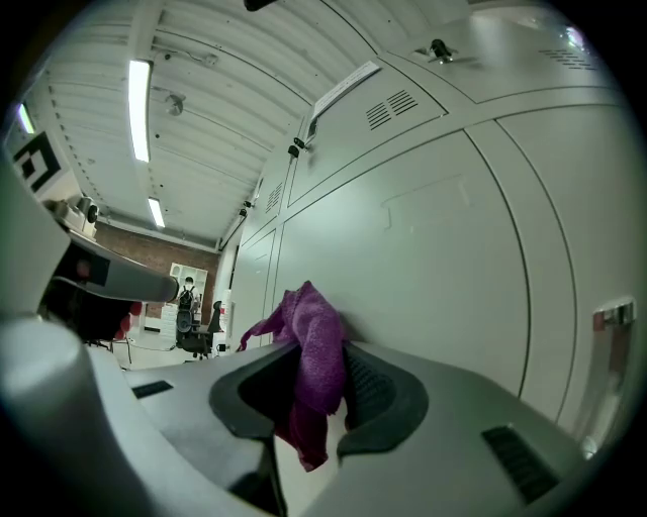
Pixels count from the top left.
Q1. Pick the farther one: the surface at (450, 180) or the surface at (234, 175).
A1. the surface at (234, 175)

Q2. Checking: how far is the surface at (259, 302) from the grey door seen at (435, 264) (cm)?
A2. 26.1 cm

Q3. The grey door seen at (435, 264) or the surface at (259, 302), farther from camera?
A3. the surface at (259, 302)

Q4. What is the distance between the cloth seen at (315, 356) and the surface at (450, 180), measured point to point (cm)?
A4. 14.7 cm

